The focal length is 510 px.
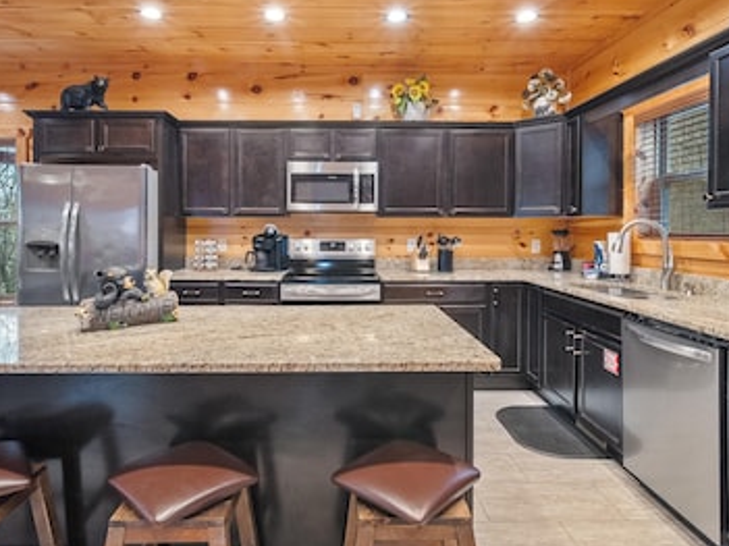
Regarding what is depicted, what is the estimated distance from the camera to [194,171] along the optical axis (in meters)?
4.17

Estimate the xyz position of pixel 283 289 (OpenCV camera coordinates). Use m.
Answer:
(-0.63, 0.11, 3.88)

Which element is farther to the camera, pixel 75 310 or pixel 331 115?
pixel 331 115

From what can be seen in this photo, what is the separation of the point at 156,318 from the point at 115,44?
2923 mm

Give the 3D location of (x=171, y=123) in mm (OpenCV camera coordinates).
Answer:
(-1561, -1210, 3968)

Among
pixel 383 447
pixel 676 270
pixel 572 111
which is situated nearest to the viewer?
pixel 383 447

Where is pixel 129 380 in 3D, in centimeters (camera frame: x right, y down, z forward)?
(-78, 35, 170)

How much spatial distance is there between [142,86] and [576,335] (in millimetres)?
3980

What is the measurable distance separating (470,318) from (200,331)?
2674 millimetres

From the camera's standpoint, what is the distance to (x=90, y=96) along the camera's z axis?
380 centimetres

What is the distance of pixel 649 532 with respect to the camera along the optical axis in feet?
7.79

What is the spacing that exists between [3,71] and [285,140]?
257 cm

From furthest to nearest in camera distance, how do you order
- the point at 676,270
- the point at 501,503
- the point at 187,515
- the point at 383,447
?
1. the point at 676,270
2. the point at 501,503
3. the point at 383,447
4. the point at 187,515

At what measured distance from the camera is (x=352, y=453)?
1751 mm

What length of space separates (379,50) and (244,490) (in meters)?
3.48

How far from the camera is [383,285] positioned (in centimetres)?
402

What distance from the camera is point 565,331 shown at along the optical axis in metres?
3.45

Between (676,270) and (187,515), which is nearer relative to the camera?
(187,515)

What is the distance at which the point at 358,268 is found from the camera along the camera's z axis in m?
4.45

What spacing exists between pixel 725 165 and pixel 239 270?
3374mm

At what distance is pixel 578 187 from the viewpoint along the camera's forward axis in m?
4.00

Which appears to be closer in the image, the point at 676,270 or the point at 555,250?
the point at 676,270

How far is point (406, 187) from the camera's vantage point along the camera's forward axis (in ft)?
14.1
